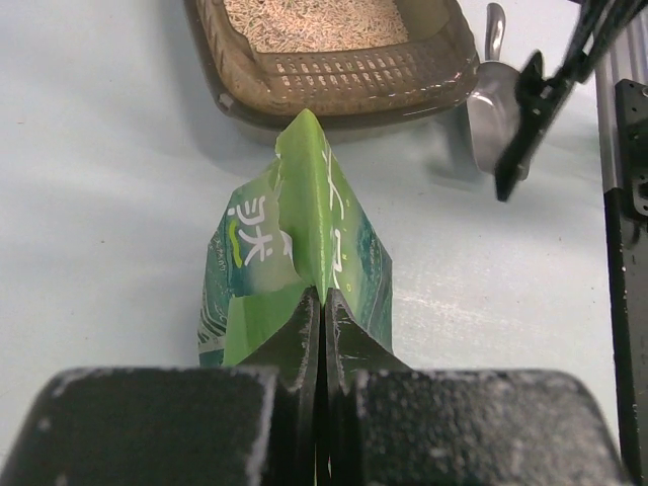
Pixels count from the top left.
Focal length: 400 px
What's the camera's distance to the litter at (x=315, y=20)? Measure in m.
0.431 metres
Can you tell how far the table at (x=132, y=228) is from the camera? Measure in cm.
32.5 centimetres
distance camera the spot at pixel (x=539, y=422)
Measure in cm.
3.2 centimetres
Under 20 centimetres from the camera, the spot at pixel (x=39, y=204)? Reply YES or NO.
NO
